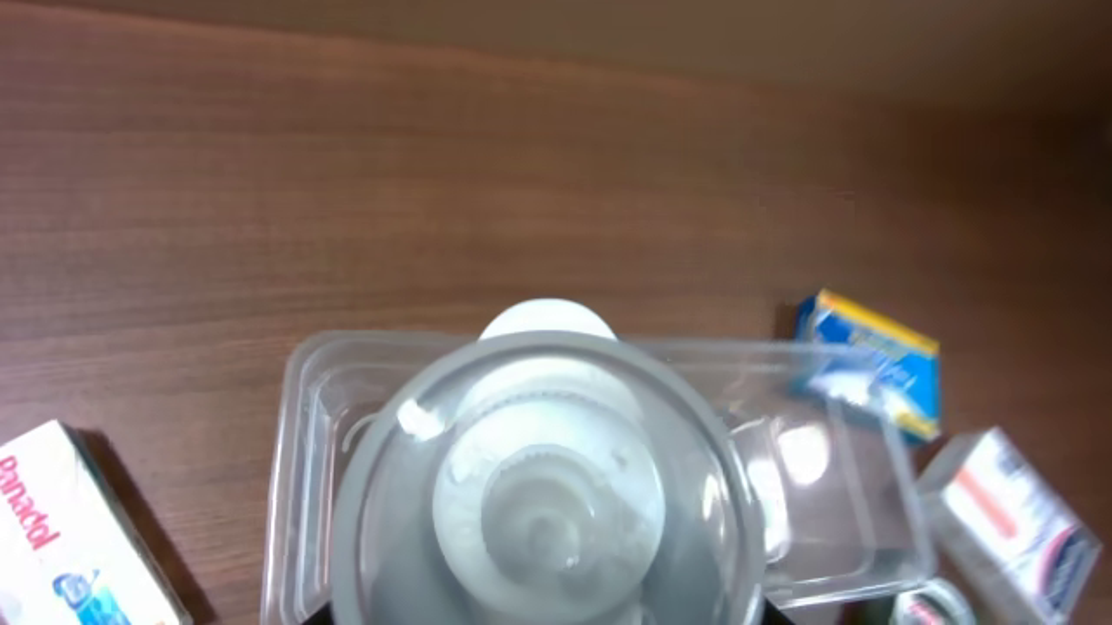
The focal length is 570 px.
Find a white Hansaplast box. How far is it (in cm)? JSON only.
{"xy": [1020, 547], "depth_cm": 38.3}
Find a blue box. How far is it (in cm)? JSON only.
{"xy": [906, 367], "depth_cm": 43.2}
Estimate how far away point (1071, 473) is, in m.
0.470
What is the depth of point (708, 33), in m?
0.488
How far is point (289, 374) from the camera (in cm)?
24.1
